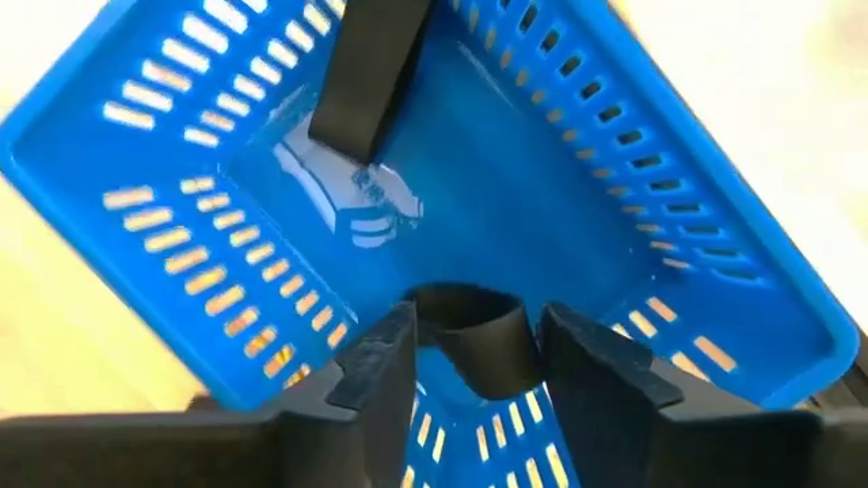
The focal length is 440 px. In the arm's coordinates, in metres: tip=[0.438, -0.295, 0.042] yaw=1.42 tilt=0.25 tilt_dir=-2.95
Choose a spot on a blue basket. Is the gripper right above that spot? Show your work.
Blue basket: at (556, 190)
Going straight down, the gripper lands at: (484, 295)
Offset right in the picture: about 0.022 m
Offset up in the picture: about 0.032 m
Picture right, in the arm's axes = (cos(yaw), sin(yaw)) = (cos(1.42), sin(1.42)) = (0.150, 0.989)
Picture up, in the arm's axes = (-sin(yaw), cos(yaw)) = (-0.989, 0.150)
Move = offset right * picture right + offset up * picture up = 0.022 * (0.150, 0.989) + 0.032 * (-0.989, 0.150) = (-0.028, 0.027) m
New position = tip + move = (0.438, -0.295) + (-0.028, 0.027) = (0.410, -0.268) m
Length of the move = sqrt((-0.028)^2 + 0.027^2) = 0.039 m
Lined up (within 0.02 m)? 0.039 >= 0.02, so no
